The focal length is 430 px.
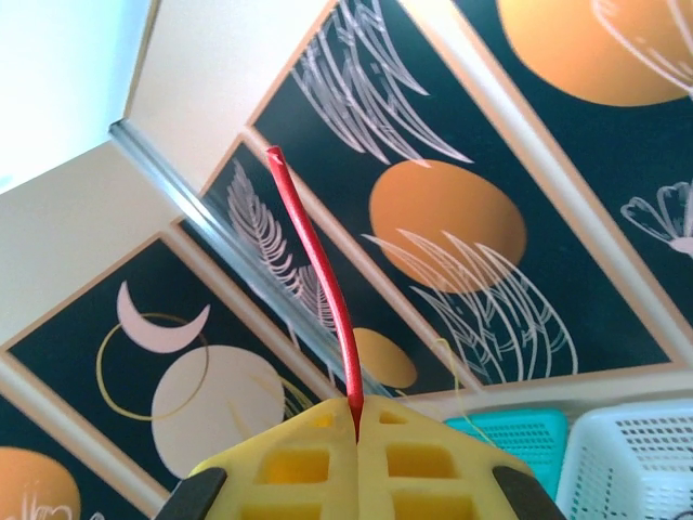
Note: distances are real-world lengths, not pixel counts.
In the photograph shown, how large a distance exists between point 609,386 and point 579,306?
0.517 feet

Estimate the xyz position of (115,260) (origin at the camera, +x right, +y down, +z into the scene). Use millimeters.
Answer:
(-422, -7, 778)

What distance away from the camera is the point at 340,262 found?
0.776 metres

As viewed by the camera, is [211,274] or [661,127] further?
[211,274]

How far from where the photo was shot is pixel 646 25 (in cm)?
36.1

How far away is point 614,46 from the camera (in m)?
0.380

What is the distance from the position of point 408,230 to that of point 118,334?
20.91 inches

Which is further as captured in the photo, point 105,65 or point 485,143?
point 105,65

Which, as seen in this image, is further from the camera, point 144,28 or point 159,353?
point 159,353

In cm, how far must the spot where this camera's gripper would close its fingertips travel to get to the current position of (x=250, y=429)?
80.4

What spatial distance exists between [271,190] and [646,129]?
54.2cm

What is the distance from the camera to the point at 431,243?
0.636 m

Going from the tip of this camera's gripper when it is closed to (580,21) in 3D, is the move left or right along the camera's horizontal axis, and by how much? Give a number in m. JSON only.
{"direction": "right", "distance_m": 0.209}

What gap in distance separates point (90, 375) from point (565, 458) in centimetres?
73.0

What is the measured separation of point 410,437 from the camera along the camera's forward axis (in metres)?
0.072

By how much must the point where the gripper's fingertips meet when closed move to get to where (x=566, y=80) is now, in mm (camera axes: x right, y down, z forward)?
(214, -215, 323)

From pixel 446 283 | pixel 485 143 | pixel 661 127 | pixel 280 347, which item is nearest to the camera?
pixel 661 127

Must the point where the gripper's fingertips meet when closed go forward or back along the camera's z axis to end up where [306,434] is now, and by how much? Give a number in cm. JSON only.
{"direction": "back", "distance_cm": 1.9}

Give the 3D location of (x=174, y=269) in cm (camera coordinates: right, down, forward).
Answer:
(-33.5, 0.9, 83.4)

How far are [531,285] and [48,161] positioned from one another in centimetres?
85.5

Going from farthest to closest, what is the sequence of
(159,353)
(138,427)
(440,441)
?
(159,353)
(138,427)
(440,441)

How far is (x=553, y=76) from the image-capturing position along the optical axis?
420 millimetres

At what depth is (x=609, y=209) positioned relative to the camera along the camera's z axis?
1.547 ft

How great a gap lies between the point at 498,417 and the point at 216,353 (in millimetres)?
526

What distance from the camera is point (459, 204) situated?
0.569 meters

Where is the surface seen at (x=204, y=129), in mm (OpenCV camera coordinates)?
(-247, -235, 742)

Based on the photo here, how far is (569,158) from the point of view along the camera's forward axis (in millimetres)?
460
